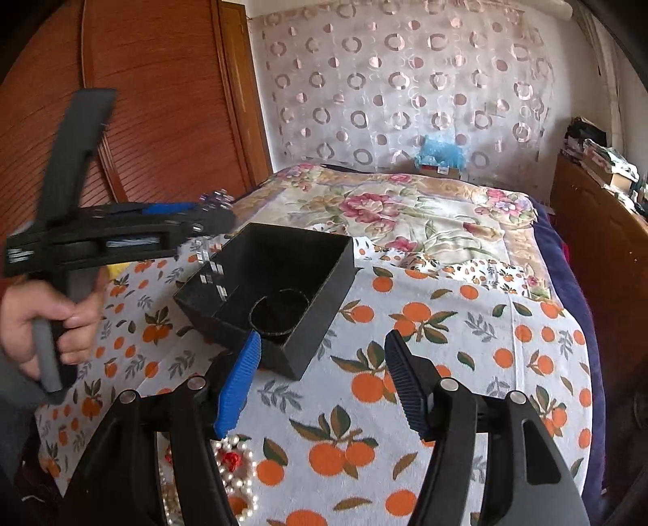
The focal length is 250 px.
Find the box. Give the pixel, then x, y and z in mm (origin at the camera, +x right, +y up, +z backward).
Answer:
(280, 291), at (-45, -20, -258)

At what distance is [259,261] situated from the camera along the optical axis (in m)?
0.293

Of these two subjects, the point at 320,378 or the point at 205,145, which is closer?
the point at 320,378

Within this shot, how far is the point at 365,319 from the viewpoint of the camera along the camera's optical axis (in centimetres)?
22.8

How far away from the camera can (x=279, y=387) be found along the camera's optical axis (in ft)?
0.613

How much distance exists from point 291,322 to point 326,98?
201.1 cm

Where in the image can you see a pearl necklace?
(233, 469)

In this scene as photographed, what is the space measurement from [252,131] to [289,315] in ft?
7.017

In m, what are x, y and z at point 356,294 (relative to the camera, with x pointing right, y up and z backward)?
(0.034, -0.022, -0.253)

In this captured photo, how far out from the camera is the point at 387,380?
0.180m

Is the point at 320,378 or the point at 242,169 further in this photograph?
the point at 242,169

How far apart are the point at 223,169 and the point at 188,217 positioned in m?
1.158

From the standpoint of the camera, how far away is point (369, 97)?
151.2 centimetres

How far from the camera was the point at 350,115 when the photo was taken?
1663mm

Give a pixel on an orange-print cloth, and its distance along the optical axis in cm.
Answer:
(386, 431), 14.8 cm

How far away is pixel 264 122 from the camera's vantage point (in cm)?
195.8

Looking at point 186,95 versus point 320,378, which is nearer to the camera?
point 320,378

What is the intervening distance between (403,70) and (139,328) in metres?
2.000

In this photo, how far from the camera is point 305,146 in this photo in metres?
1.997

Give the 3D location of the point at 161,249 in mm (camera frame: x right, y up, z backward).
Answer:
(-88, 13, -116)
